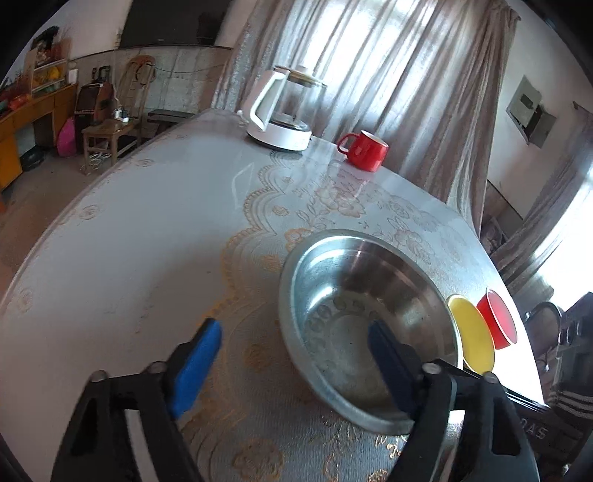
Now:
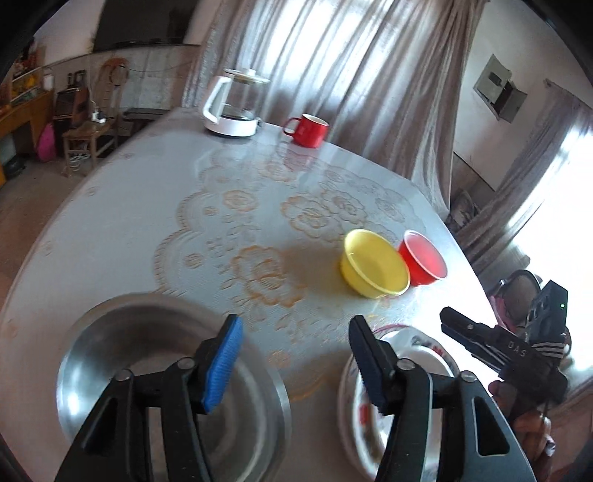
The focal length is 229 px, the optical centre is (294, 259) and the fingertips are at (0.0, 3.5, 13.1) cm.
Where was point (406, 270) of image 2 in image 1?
[493, 341]
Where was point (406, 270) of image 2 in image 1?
[493, 342]
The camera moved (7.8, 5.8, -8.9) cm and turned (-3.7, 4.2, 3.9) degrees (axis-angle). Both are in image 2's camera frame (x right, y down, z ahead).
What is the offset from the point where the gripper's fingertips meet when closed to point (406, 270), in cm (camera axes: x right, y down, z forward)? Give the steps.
Match in image 1: (493, 341)
Lens distortion: too large to triangulate
Depth by eye ≈ 30.6 cm
Right of the camera ≈ 16.5 cm
Down from the camera ≈ 1.6 cm
From the fingertips = (right, down, depth) - fingertips = (16.5, 1.6, 30.6) - (0.0, 3.5, 13.1) = (16.5, -1.9, 17.5) cm
Between the fingers? no
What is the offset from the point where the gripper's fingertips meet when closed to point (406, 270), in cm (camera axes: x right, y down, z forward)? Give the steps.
Match in image 1: (493, 342)
Lens distortion: too large to triangulate
Depth by eye ≈ 30.6 cm
Right of the camera ≈ 16.5 cm
Down from the camera ≈ 1.7 cm
From the fingertips = (right, down, depth) - fingertips = (16.5, 1.7, 30.6) - (0.0, 3.5, 13.1) = (16.5, -1.8, 17.5) cm
Between the fingers? no
